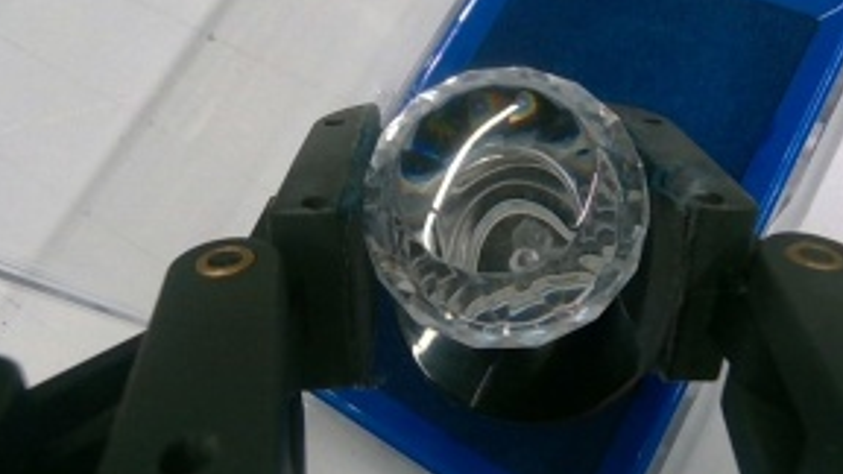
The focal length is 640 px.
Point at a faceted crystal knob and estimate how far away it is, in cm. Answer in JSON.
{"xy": [504, 209], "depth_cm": 9.6}
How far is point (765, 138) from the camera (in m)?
0.133
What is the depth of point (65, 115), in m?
0.186
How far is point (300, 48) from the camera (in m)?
0.178
